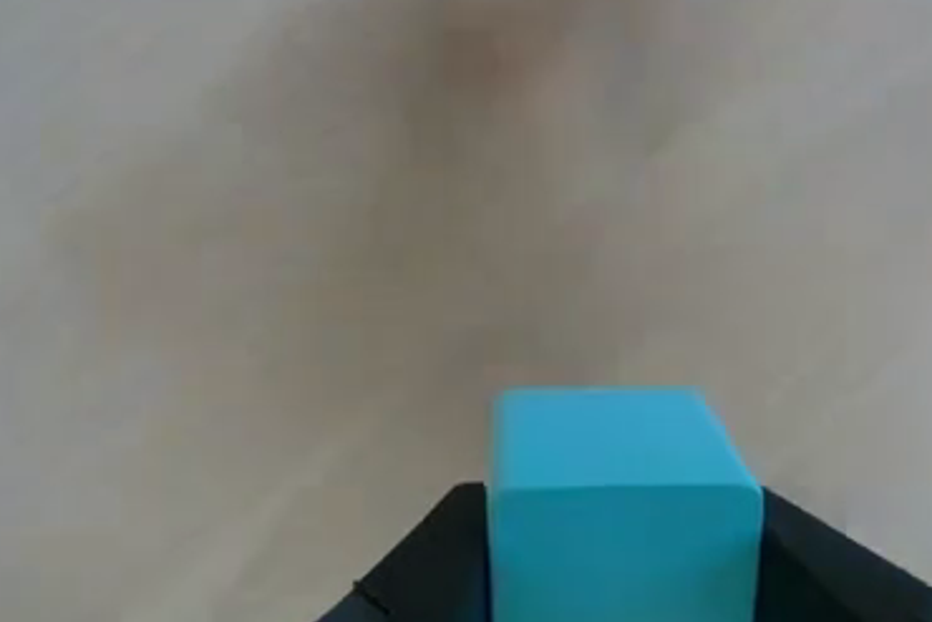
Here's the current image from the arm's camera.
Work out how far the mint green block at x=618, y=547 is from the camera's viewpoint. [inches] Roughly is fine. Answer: approx. 3 in
